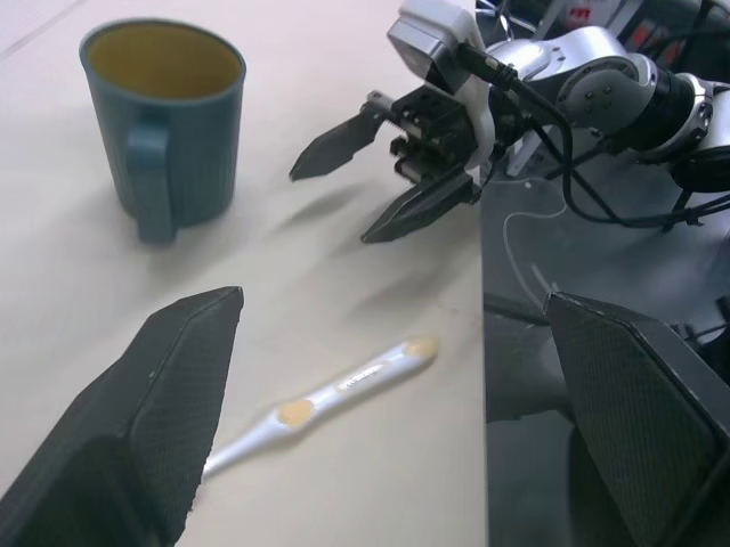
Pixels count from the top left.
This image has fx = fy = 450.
**Question:** Which is the closer of the two, pixel (412, 439) or pixel (432, 188)?
**Answer:** Pixel (412, 439).

**Question:** closer one? pixel (282, 176) / pixel (3, 452)
**Answer:** Pixel (3, 452).

**Question:** Give the depth of pixel (420, 163) relative to the camera. Roughly is fine.
**Answer:** 299 millimeters.

**Question:** Not the pixel distance, the real one: how far is pixel (282, 176) from pixel (412, 439)? Roughly is fine.
**Answer:** 195 millimeters.

